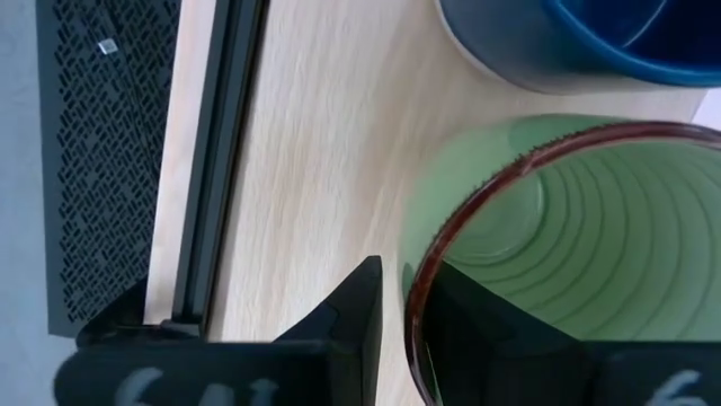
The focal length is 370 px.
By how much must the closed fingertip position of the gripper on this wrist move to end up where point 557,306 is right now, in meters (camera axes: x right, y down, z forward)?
(0.057, 0.015, 0.016)

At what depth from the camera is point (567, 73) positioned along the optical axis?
9.5 centimetres

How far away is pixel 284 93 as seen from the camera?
0.551 feet

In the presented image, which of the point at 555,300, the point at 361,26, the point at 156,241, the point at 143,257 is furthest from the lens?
the point at 143,257

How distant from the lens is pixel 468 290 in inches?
3.12

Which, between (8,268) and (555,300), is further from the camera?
(8,268)

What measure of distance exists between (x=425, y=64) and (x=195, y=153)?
12.9cm

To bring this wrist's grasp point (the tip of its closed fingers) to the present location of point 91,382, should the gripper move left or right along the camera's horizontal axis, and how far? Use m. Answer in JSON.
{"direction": "left", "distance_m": 0.038}

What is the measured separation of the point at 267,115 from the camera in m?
0.171

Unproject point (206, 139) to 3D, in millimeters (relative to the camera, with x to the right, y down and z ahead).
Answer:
(-83, -36, 192)

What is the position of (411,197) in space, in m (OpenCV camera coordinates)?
(0.023, -0.005, 0.179)

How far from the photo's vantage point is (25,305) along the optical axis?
1.291 meters

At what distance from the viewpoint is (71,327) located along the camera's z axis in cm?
57.5

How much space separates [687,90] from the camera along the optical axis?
0.538 feet

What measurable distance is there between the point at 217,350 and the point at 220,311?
19.1 cm

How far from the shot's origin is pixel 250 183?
7.06 inches

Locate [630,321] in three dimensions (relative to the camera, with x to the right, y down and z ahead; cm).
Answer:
(8.4, 3.6, 11.4)

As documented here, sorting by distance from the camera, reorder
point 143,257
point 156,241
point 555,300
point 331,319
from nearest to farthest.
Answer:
point 331,319
point 555,300
point 156,241
point 143,257

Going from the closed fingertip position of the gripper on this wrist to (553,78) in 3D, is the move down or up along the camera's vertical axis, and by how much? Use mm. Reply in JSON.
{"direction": "up", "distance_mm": 57}

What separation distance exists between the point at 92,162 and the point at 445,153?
21.04 inches

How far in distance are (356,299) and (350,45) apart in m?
0.126

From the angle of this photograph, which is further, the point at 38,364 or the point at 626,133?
the point at 38,364

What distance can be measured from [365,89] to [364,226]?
0.066 meters

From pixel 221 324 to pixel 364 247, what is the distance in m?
0.095

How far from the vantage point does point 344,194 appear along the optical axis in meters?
0.180

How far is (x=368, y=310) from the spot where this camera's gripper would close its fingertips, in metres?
0.041

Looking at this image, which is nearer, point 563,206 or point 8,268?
point 563,206
